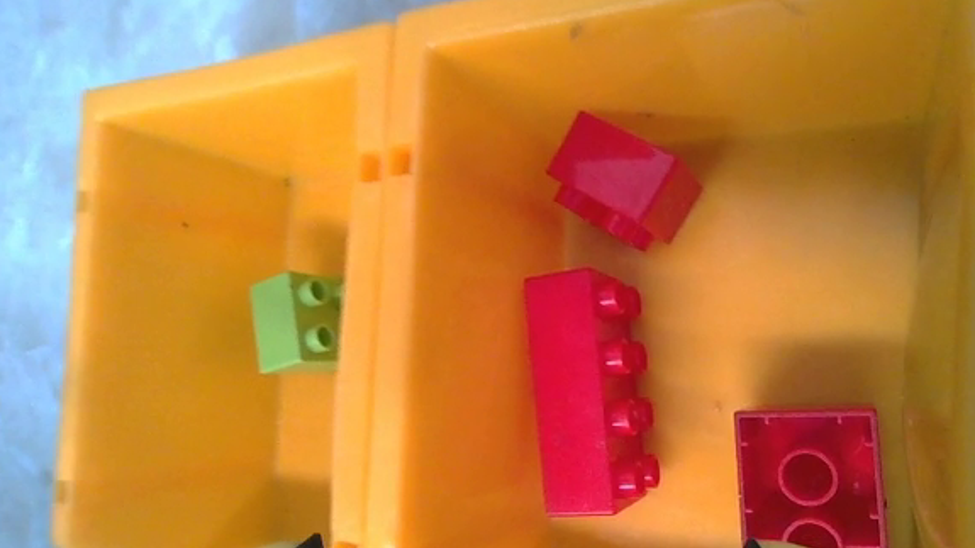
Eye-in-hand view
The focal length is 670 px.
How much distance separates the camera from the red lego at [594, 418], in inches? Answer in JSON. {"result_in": 7}
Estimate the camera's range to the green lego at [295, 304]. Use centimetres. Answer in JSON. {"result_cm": 22}
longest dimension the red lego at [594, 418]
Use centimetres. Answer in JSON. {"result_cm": 6}
